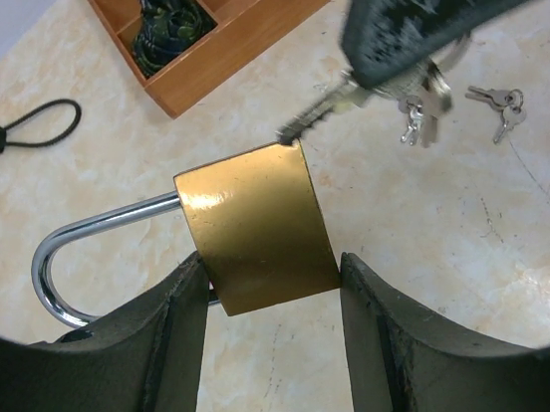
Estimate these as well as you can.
> Please report the distance between the lens and pixel (489, 134). Report lengths in cm.
27.6 cm
> quick check: pixel (144, 20) or pixel (496, 242) closer to cam?
pixel (496, 242)
> What's the range from the camera to pixel (275, 259) in cm?
13.4 cm
